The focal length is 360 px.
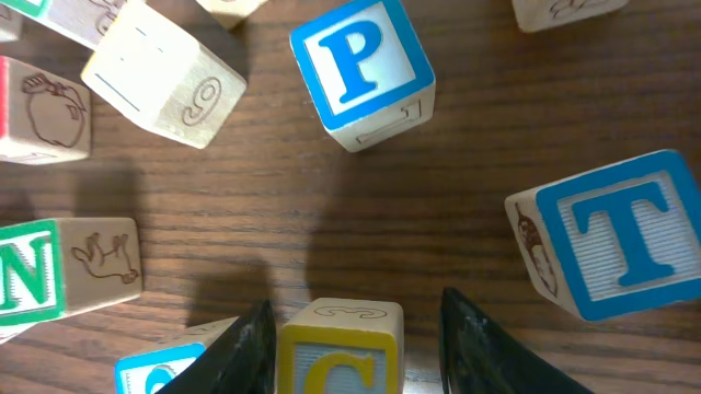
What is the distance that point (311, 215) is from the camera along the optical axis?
120mm

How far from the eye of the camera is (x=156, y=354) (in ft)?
0.312

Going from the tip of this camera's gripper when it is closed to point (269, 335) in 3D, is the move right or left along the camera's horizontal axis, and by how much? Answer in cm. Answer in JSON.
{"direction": "left", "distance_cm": 1.9}

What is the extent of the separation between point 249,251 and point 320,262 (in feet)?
0.085

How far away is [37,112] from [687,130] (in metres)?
0.204

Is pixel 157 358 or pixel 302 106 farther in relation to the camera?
pixel 302 106

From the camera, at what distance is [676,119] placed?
100 mm

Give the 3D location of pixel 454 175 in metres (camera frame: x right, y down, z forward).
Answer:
(0.034, -0.006, 0.112)

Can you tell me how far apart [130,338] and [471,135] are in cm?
14.1

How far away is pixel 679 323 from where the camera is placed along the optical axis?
3.80 inches

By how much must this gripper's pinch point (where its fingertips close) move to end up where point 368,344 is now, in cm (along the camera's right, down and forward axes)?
(0.5, 0.0, -1.3)

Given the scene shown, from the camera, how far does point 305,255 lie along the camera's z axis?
11.9cm

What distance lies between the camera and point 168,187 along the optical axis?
0.132 metres

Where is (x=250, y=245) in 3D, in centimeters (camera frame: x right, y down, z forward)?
(-3.4, 1.8, 12.4)

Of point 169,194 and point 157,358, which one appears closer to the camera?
point 157,358

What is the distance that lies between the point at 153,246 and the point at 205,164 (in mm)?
36

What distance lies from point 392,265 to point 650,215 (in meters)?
0.066

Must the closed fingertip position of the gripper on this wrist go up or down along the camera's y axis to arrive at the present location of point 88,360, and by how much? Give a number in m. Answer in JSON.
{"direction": "down", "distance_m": 0.028}

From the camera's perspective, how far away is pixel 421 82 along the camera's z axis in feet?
0.282

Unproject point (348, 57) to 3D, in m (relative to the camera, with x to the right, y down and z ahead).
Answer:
(0.000, -0.035, 0.090)

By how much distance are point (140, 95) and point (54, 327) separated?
0.104m

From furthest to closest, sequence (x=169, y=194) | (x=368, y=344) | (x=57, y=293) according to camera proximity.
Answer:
1. (x=169, y=194)
2. (x=57, y=293)
3. (x=368, y=344)

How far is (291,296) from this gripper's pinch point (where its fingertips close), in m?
0.031

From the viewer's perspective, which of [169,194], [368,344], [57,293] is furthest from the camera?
[169,194]

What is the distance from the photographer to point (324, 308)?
0.103 meters

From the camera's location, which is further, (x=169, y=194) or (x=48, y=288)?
(x=169, y=194)

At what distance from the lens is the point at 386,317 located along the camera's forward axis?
9.4cm
